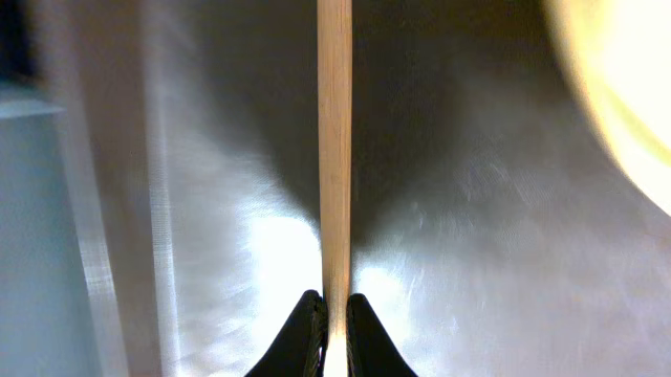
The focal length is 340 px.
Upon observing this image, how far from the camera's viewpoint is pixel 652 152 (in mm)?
89

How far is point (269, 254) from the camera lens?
11.0 cm

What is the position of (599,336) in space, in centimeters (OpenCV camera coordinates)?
(9.1, 5.2, 11.7)

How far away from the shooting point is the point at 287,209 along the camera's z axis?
103 millimetres

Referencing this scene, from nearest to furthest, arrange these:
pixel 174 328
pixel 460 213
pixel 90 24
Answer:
pixel 90 24
pixel 460 213
pixel 174 328

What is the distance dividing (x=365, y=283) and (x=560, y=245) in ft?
0.200

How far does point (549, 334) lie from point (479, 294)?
0.032 meters

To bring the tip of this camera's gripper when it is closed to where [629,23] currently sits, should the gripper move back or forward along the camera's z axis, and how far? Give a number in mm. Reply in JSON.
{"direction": "back", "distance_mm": 17}

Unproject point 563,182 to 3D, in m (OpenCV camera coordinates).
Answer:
(0.063, -0.002, 0.094)

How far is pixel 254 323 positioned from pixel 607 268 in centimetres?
11.9

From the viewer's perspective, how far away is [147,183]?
100mm

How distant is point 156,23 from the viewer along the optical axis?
0.082 m

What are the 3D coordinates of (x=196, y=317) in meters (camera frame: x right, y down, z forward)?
(-0.052, 0.047, 0.123)

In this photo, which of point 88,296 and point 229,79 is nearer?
point 229,79

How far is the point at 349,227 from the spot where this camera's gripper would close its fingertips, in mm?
24

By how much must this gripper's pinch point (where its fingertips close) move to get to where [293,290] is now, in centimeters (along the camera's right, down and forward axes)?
(-1.4, 0.1, 2.1)

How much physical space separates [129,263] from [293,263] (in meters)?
0.054

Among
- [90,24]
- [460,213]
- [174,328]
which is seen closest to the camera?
[90,24]

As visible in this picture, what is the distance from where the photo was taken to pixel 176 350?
131 millimetres

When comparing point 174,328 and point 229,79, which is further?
point 174,328

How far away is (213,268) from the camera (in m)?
0.113

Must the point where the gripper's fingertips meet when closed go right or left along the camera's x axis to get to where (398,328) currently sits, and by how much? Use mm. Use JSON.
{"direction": "right", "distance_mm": 22}

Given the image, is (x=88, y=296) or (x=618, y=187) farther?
(x=88, y=296)

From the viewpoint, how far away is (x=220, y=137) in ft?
0.307

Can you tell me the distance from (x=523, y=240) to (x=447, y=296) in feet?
0.100

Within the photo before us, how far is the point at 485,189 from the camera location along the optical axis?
0.096 m
